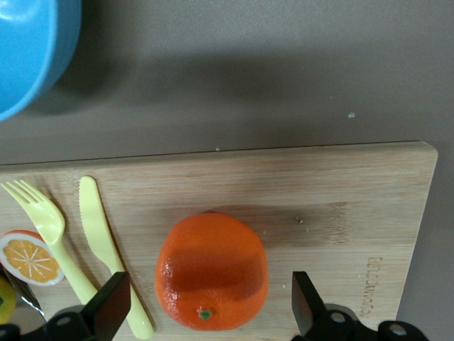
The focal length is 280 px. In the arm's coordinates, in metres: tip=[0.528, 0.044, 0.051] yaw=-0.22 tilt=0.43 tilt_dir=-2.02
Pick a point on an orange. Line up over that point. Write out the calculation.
Orange: pixel (212, 270)
Going straight down, the gripper lands at: (212, 277)
Offset right in the picture: about 0.002 m
Offset up in the picture: about 0.012 m
Picture right, in the arm's axes = (cos(yaw), sin(yaw)) = (cos(-0.22), sin(-0.22)) = (0.976, -0.218)
Picture up, in the arm's axes = (-sin(yaw), cos(yaw)) = (0.218, 0.976)
Move = offset right * picture right + offset up * picture up = 0.002 * (0.976, -0.218) + 0.012 * (0.218, 0.976) = (0.005, 0.011) m
Target = tip + move = (0.528, 0.044) + (0.005, 0.011) = (0.533, 0.055) m
Length of the move = sqrt(0.005^2 + 0.011^2) = 0.012 m
Lined up before moving (within 0.02 m)? 0.012 < 0.02, so yes
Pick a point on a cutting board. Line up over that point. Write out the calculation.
Cutting board: pixel (340, 206)
Going straight down, the gripper lands at: (212, 277)
Offset right in the picture: about 0.082 m
Offset up in the picture: about 0.024 m
Picture right, in the arm's axes = (cos(yaw), sin(yaw)) = (cos(-0.22), sin(-0.22)) = (0.976, -0.218)
Picture up, in the arm's axes = (-sin(yaw), cos(yaw)) = (0.218, 0.976)
Move = offset right * picture right + offset up * picture up = 0.082 * (0.976, -0.218) + 0.024 * (0.218, 0.976) = (0.085, 0.006) m
Target = tip + move = (0.528, 0.044) + (0.085, 0.006) = (0.613, 0.050) m
Length of the move = sqrt(0.085^2 + 0.006^2) = 0.085 m
Lined up before moving (within 0.02 m)? 0.085 >= 0.02, so no
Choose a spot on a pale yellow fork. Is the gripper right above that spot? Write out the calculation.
Pale yellow fork: pixel (44, 221)
Going straight down, the gripper lands at: (212, 277)
Offset right in the picture: about -0.131 m
Offset up in the picture: about 0.008 m
Picture right, in the arm's axes = (cos(yaw), sin(yaw)) = (cos(-0.22), sin(-0.22)) = (0.976, -0.218)
Picture up, in the arm's axes = (-sin(yaw), cos(yaw)) = (0.218, 0.976)
Move = offset right * picture right + offset up * picture up = -0.131 * (0.976, -0.218) + 0.008 * (0.218, 0.976) = (-0.126, 0.036) m
Target = tip + move = (0.528, 0.044) + (-0.126, 0.036) = (0.402, 0.080) m
Length of the move = sqrt((-0.126)^2 + 0.036^2) = 0.131 m
Lined up (within 0.02 m)? 0.131 >= 0.02, so no
